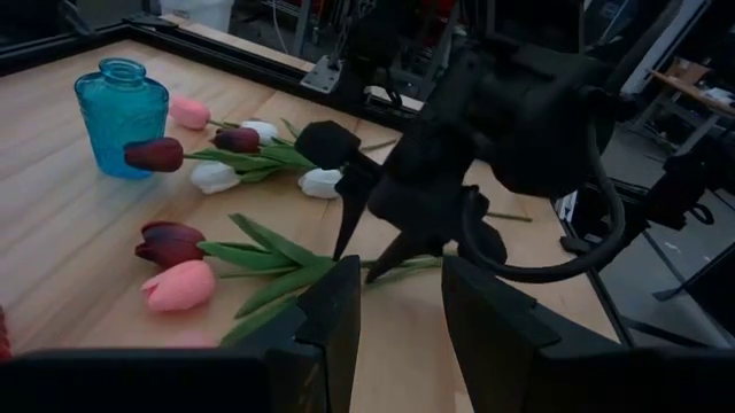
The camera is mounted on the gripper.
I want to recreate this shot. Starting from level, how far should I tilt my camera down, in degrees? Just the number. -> 36
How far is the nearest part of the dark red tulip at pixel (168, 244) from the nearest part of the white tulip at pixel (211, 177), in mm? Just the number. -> 82
